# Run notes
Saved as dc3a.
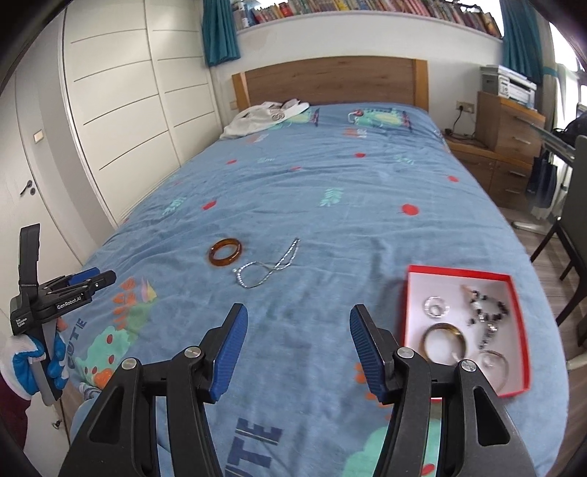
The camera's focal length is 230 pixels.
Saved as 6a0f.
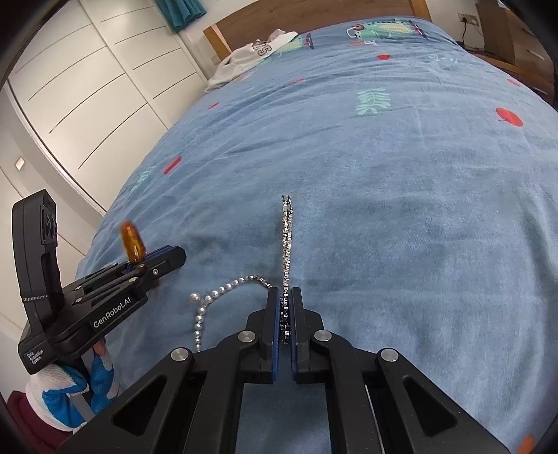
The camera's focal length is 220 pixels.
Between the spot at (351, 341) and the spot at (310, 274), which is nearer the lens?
the spot at (351, 341)

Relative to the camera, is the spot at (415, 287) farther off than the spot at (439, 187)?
no

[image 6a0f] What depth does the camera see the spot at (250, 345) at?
73 millimetres

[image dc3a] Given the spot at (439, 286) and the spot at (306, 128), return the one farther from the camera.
the spot at (306, 128)

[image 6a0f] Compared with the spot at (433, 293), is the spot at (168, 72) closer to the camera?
no

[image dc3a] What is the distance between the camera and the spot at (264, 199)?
603 millimetres

